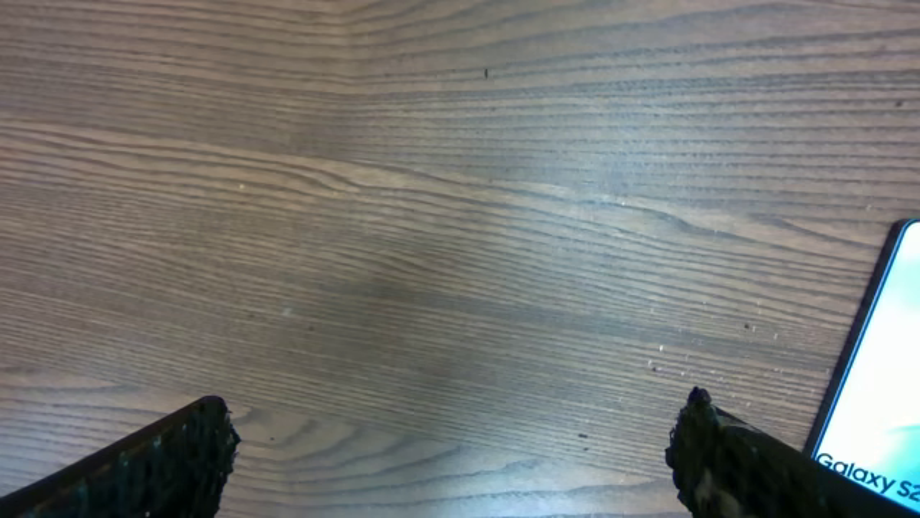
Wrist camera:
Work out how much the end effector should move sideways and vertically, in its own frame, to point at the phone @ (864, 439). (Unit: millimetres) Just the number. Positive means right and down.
[228, 134]
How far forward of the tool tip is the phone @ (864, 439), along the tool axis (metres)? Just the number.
0.120
